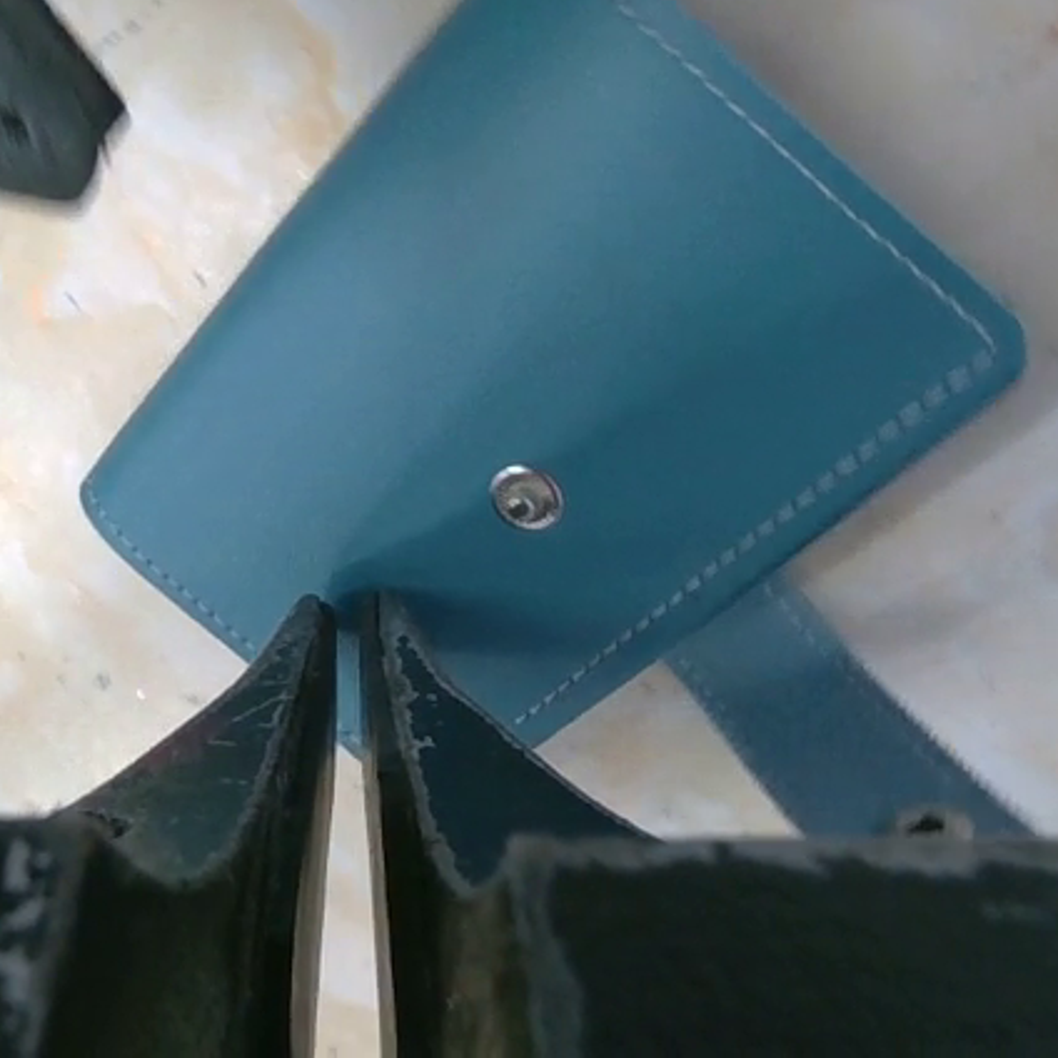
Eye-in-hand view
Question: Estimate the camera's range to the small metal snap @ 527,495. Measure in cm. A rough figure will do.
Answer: 13

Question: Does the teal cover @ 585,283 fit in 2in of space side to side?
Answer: no

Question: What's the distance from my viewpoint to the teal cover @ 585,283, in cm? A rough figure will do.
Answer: 12

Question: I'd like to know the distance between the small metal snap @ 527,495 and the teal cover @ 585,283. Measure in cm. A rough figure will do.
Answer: 3

